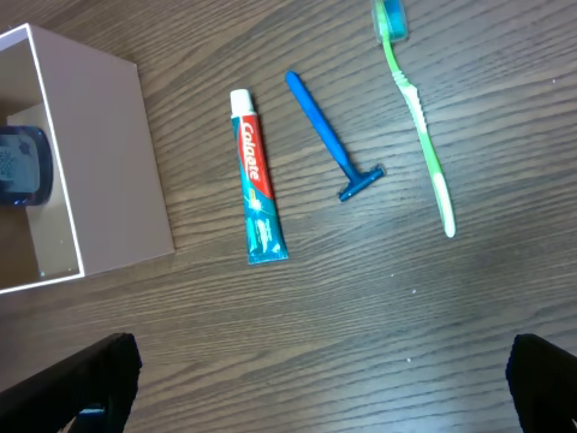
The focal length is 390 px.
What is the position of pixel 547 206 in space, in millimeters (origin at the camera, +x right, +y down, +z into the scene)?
(186, -7, 265)

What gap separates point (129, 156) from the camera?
352mm

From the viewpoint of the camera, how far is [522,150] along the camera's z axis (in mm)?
268

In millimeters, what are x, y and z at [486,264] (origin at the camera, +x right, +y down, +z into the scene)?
(149, 36, 283)

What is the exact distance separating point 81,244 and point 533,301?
1.085 feet

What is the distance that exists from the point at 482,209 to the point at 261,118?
0.196 metres

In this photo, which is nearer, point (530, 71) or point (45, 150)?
point (530, 71)

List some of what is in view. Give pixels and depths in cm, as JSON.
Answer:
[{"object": "box wall", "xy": [118, 158], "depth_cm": 33.9}]

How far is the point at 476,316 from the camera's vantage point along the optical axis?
0.289 m

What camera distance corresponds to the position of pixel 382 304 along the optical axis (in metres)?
0.315

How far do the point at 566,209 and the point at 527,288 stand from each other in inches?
2.47

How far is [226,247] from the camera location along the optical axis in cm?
36.5

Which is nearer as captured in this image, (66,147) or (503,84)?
(503,84)

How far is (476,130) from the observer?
279 millimetres

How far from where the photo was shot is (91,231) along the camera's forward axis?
30.0 cm

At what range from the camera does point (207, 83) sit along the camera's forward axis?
35.9 centimetres

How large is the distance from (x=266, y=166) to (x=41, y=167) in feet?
0.815

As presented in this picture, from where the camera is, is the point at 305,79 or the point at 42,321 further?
the point at 42,321
